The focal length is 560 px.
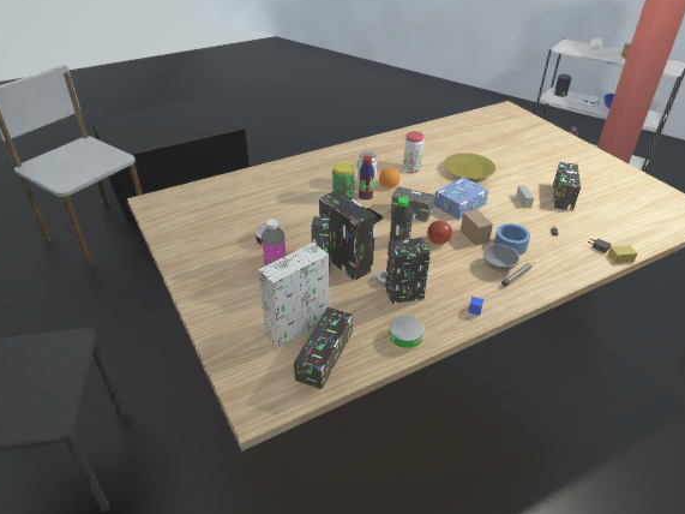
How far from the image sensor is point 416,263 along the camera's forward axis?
1.402 m

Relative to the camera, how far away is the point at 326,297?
137.3 cm

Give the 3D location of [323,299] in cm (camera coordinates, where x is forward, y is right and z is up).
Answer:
(136.8, -4.7, -10.5)

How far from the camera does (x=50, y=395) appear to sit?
1695 millimetres

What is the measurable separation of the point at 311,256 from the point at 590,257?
871 millimetres

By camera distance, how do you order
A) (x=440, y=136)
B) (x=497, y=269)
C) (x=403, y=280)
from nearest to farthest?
1. (x=403, y=280)
2. (x=497, y=269)
3. (x=440, y=136)

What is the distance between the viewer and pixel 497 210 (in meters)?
1.818

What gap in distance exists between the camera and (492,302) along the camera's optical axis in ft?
4.871

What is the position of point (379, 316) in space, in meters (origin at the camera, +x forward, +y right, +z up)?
(1.439, 0.096, -0.153)

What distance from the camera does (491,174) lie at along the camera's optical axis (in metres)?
1.950

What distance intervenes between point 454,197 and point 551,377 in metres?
1.040

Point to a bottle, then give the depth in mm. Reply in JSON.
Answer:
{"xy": [401, 221], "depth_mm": 1607}

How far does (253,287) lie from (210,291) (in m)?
0.116

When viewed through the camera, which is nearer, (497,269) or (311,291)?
(311,291)

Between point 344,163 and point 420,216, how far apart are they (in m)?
0.300

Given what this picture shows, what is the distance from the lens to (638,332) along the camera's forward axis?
8.385 ft

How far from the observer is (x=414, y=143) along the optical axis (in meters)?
1.917

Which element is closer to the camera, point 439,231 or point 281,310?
point 281,310

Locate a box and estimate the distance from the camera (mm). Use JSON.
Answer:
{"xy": [566, 186], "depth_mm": 1775}
